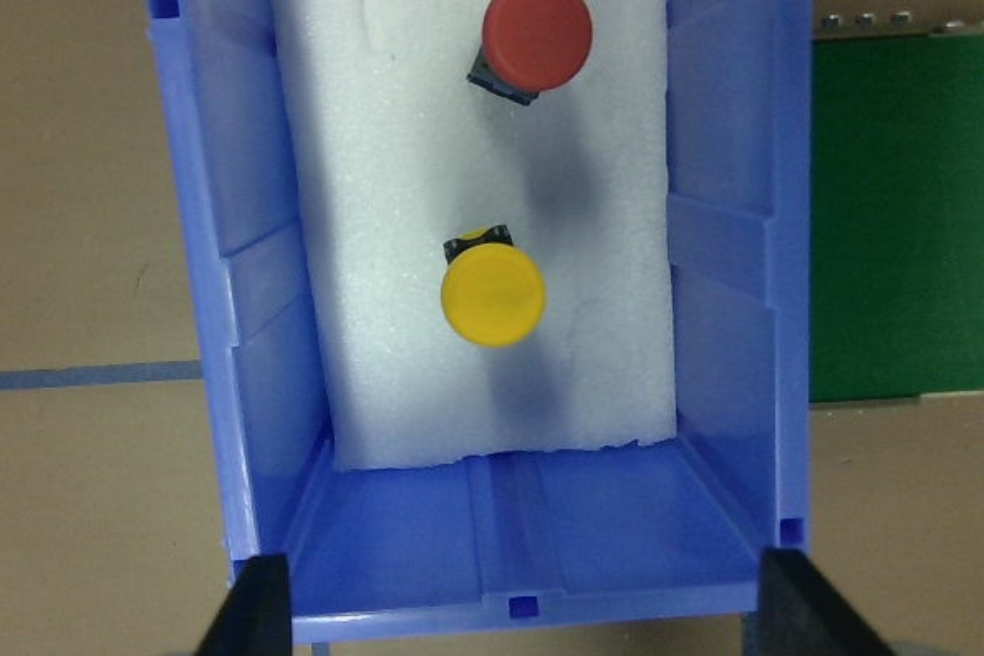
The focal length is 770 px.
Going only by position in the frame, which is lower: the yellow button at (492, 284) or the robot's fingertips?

the robot's fingertips

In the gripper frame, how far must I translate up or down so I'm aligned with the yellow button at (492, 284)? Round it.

5 cm up

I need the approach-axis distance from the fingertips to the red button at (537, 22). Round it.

12 cm

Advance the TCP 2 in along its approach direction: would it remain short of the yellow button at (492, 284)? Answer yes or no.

yes

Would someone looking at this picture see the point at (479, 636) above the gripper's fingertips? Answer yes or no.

no

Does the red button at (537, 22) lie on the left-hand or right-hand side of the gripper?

right

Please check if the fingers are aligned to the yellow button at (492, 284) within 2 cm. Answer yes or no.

no

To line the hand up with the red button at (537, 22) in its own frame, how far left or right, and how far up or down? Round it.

1 cm right; 14 cm up

